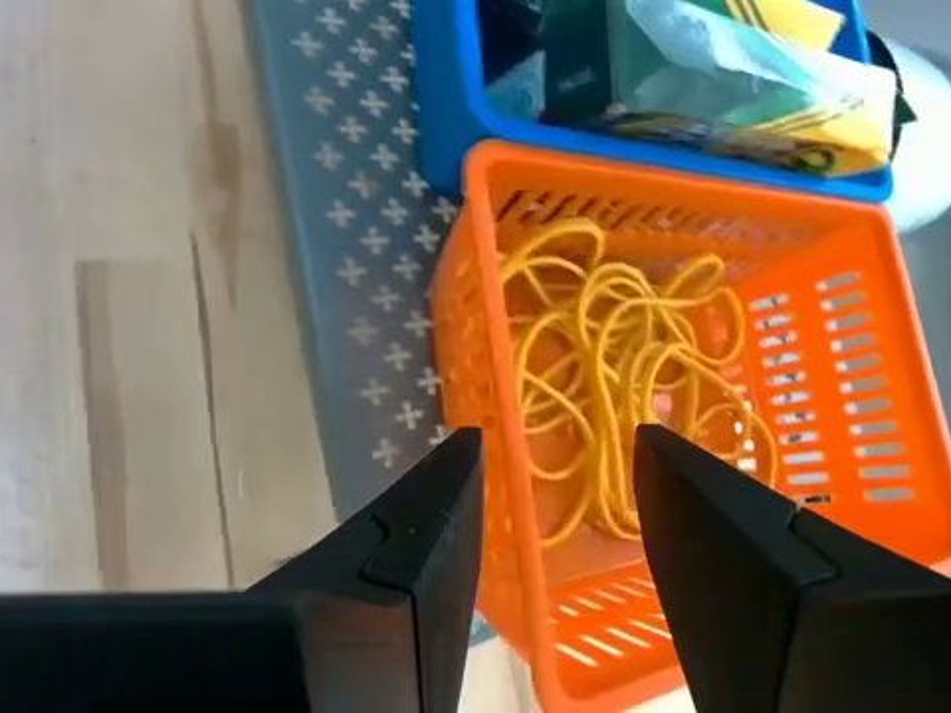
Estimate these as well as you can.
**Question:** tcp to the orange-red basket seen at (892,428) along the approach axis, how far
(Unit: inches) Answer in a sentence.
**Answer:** Along the gripper's pointing direction, the orange-red basket seen at (892,428) lies ahead of the fingertips by 3.3 in.

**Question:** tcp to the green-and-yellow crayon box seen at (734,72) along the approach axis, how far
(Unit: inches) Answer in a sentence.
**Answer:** Along the gripper's pointing direction, the green-and-yellow crayon box seen at (734,72) lies ahead of the fingertips by 2.3 in.

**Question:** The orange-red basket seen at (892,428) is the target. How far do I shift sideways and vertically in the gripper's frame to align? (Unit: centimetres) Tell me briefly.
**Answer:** Move the gripper 10.9 cm right and 3.7 cm down.

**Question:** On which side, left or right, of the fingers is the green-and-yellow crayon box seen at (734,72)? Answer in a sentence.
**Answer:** From the hand's current position, the green-and-yellow crayon box seen at (734,72) is to the right.

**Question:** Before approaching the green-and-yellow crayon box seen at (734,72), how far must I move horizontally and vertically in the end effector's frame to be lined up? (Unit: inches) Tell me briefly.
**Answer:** Move 1.5 in right and 2.5 in up.

